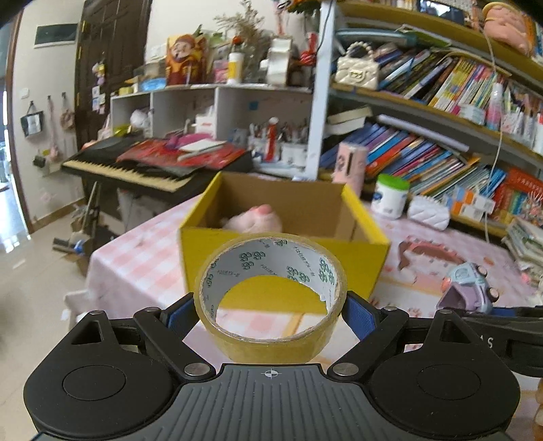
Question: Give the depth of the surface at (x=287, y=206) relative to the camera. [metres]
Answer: approx. 0.48 m

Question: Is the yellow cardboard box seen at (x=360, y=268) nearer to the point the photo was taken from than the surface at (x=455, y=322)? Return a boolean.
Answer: false

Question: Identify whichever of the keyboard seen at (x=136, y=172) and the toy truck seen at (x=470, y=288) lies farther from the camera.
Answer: the keyboard

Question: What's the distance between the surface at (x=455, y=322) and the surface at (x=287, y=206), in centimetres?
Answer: approx. 42 cm

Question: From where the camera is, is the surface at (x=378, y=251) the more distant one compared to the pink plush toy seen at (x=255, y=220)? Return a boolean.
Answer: false

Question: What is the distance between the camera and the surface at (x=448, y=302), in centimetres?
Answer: approx. 18 cm

